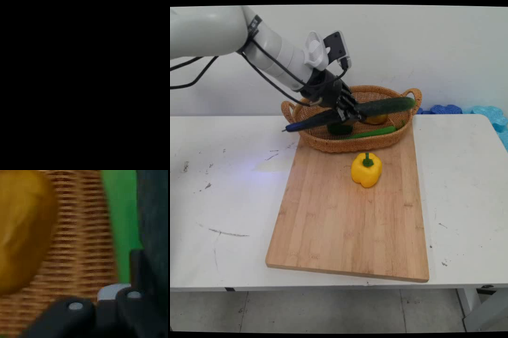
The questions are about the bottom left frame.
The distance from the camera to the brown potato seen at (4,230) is 36cm.
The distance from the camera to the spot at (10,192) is 36cm.
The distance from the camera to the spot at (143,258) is 17cm.
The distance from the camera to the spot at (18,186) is 36cm.
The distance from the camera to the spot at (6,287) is 36cm.
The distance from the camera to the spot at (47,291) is 37cm.
